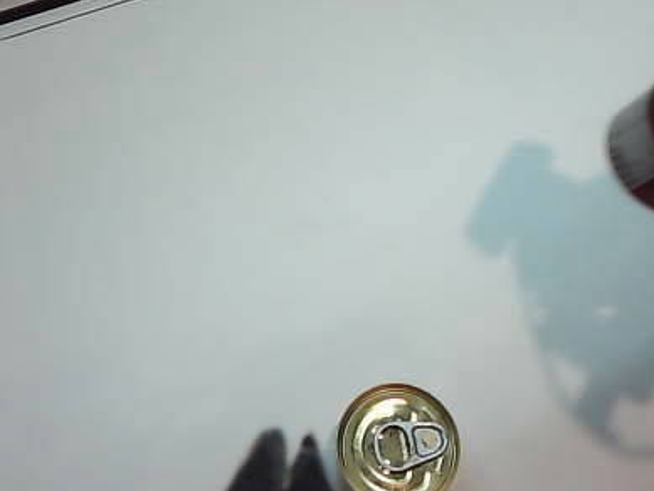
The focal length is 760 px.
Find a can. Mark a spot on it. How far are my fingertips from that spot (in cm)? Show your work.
Where the fingertips would meet: pixel (289, 464), depth: about 9.5 cm
Can: pixel (399, 453), depth: about 30.5 cm
Forward = object depth - fingertip depth = 30.5 - 9.5 = 21.0 cm
Right of the fingertips: about 2.3 cm
Down from the fingertips: about 8.0 cm
Distance = sqrt(forward^2 + right^2 + down^2) = sqrt(21.0^2 + 2.3^2 + 8.0^2) = 22.6 cm
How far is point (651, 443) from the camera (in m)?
0.376
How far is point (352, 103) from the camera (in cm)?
50.6
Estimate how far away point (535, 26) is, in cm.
55.3
